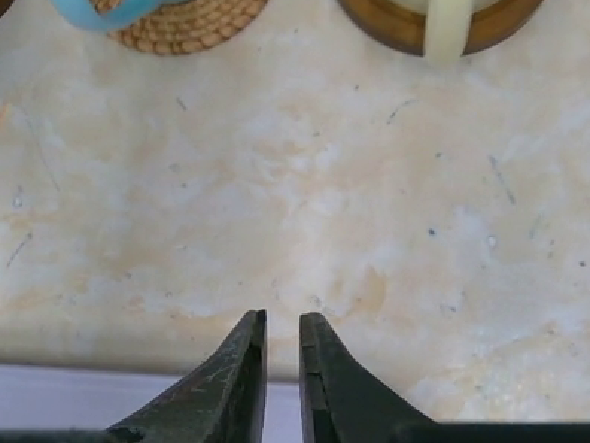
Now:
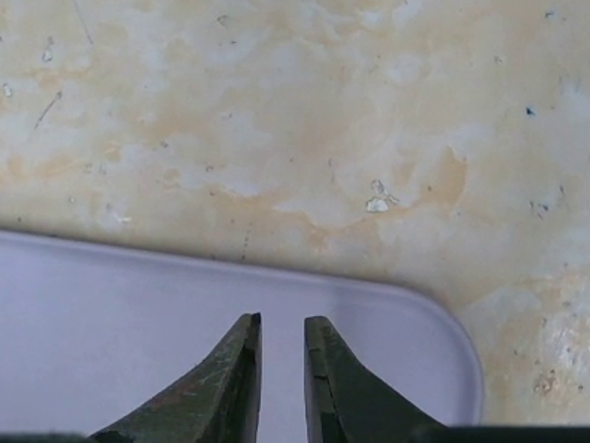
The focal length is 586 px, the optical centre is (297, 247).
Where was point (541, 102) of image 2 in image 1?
[440, 224]
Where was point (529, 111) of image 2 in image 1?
[432, 231]
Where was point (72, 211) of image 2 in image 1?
[44, 339]
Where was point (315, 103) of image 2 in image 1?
[257, 234]
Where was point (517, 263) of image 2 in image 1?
[435, 357]
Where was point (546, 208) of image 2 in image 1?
[453, 309]
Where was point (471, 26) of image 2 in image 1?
[379, 166]
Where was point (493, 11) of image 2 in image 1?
[396, 153]
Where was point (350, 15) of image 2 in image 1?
[282, 161]
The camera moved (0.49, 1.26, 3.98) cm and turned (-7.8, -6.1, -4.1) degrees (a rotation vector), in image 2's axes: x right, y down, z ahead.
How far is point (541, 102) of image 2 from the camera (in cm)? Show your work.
Match in image 1: (440, 224)
Lens distortion: small
Corrected for the turn = (440, 224) rotated by (7.8, 6.1, 4.1) degrees = (515, 154)
Shift in y = 154 - 102 = 52 px
Pixels from centre = 154 - 247 = -93 px
Depth = (focal length * move down - pixels from centre * move ahead) / shift = (586 * 1.26 - (-93) * 3.98) / 52 = (738.36 - (-370.14)) / 52 = 1108.5 / 52 = 21.3 cm
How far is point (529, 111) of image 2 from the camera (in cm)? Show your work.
Match in image 1: (432, 231)
Lens distortion: small
Corrected for the turn = (432, 231) rotated by (7.8, 6.1, 4.1) degrees = (506, 161)
Shift in y = 161 - 111 = 50 px
Pixels from centre = 161 - 247 = -86 px
Depth = (focal length * move down - pixels from centre * move ahead) / shift = (586 * 1.26 - (-86) * 3.98) / 50 = (738.36 - (-342.28)) / 50 = 1080.64 / 50 = 21.6 cm
